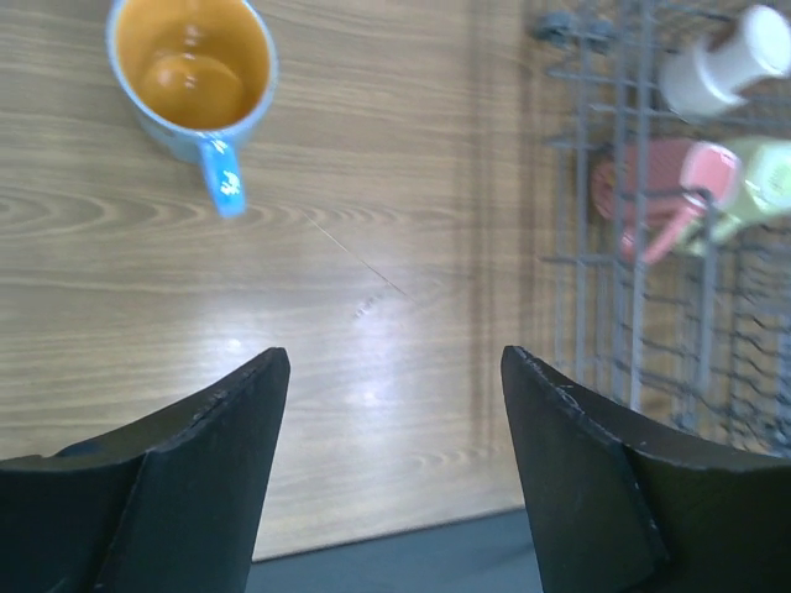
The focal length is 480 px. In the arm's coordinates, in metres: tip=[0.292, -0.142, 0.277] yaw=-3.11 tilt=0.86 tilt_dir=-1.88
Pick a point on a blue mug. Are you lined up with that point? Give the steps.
Blue mug: at (193, 62)
Where the gripper would land if it went straight down: (277, 295)
Error right in the image ≈ -0.059 m
Error up in the image ≈ 0.174 m
Image right, in the arm's axes = (cos(yaw), sin(yaw)) = (cos(-3.11), sin(-3.11)) = (-1.000, -0.032)
Image up, in the arm's axes = (-sin(yaw), cos(yaw)) = (0.032, -1.000)
Move = error right × image right + error up × image up = -0.059 × (-1.000, -0.032) + 0.174 × (0.032, -1.000) = (0.065, -0.172) m
Goal = tip + move = (0.292, -0.142) + (0.065, -0.172) = (0.357, -0.314) m
Distance to move = √(0.065² + (-0.172)²) = 0.184 m
Lined up (within 0.02 m)? 0.184 ≥ 0.02, so no
